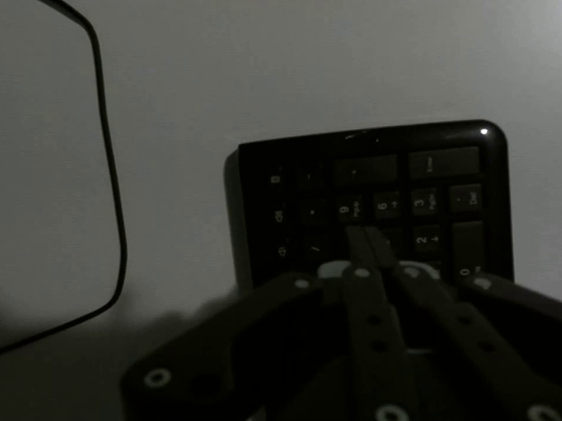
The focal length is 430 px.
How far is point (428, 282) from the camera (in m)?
0.123
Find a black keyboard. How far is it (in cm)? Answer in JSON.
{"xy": [411, 180], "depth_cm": 22.0}
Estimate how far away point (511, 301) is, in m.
0.111
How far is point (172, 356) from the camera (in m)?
0.092
